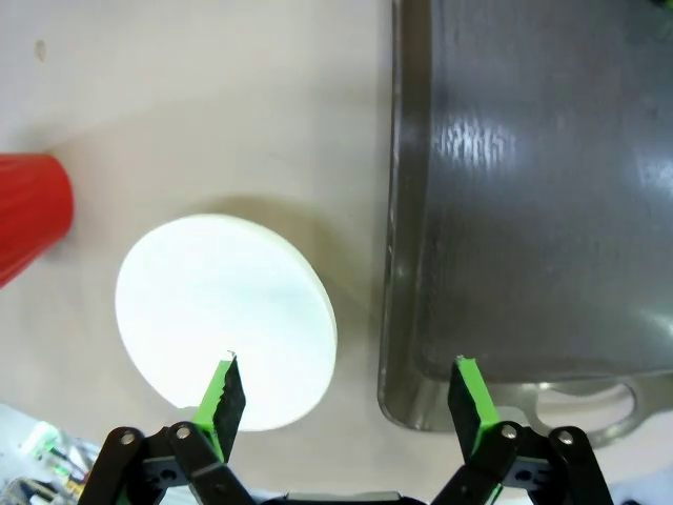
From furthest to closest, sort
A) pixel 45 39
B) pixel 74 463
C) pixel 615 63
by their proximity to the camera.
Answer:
pixel 74 463, pixel 45 39, pixel 615 63

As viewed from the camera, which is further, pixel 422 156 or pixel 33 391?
pixel 33 391

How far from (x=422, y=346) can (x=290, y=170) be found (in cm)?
12.0

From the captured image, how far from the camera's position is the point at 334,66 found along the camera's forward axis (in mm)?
168

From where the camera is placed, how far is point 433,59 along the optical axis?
15.7cm

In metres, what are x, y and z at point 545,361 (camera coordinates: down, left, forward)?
(0.062, -0.127, 0.205)

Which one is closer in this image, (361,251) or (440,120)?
(440,120)

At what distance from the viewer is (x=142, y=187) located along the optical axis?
0.199 meters

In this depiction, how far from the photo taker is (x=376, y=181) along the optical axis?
185mm

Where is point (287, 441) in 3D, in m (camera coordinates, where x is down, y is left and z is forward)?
(0.131, 0.036, 0.254)

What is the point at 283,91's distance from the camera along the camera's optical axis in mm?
174

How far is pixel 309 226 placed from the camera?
0.197 meters

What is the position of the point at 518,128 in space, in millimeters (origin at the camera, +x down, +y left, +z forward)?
(-63, -88, 163)

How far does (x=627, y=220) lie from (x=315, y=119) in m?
0.179

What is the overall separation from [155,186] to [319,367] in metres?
0.135

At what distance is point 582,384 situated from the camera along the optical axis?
208 millimetres

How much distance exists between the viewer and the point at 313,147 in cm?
18.3

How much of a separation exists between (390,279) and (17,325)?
332mm

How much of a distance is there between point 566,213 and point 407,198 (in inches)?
3.39

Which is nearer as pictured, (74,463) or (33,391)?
(33,391)

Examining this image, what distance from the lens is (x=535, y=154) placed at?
0.544ft

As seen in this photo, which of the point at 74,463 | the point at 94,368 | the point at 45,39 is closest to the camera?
the point at 45,39

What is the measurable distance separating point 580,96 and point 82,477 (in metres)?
0.854
